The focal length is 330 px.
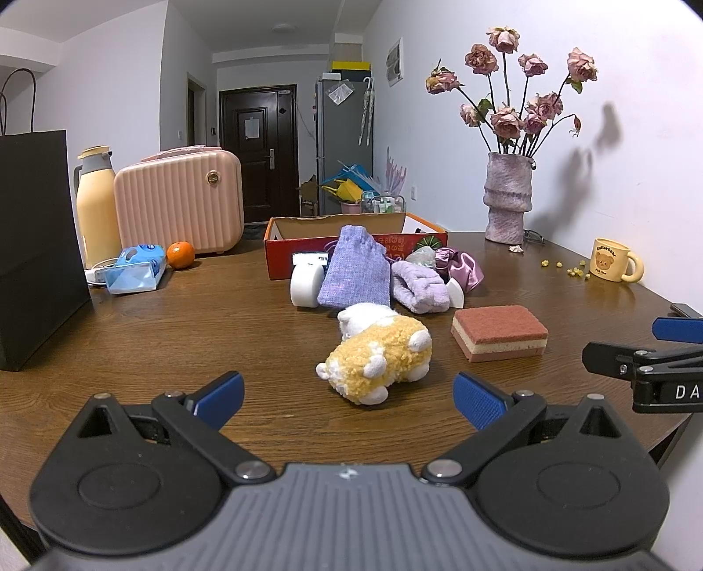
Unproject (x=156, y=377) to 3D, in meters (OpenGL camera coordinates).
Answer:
(-0.207, -0.090, -0.301)

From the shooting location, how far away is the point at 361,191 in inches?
107.65

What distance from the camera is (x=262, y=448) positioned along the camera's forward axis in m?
0.229

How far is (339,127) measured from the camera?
2.961 meters

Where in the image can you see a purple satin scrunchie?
(461, 265)

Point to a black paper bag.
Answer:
(35, 264)

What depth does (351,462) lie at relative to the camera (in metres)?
0.219

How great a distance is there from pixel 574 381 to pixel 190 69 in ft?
13.652

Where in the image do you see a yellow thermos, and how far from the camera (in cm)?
[94, 206], 59.7 cm

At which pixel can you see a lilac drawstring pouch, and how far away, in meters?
(356, 272), 0.436 meters

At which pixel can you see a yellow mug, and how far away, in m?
[612, 259], 0.540 m

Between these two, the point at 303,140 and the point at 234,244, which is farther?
the point at 303,140

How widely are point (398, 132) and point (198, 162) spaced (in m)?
2.056

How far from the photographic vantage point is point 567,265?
64.5 centimetres

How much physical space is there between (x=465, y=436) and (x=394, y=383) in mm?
89

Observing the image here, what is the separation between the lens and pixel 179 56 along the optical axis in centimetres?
238.2

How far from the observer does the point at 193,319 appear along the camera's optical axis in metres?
0.423

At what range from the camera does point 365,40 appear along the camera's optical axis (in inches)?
112.79

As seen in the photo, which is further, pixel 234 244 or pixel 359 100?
pixel 359 100

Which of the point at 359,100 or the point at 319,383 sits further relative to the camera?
the point at 359,100

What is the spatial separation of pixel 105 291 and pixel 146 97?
267.1 centimetres

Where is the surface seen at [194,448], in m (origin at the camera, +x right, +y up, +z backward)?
(-0.037, -0.037, -0.066)

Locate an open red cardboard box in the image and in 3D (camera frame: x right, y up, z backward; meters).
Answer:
[293,243], at (-0.094, 0.083, -0.536)
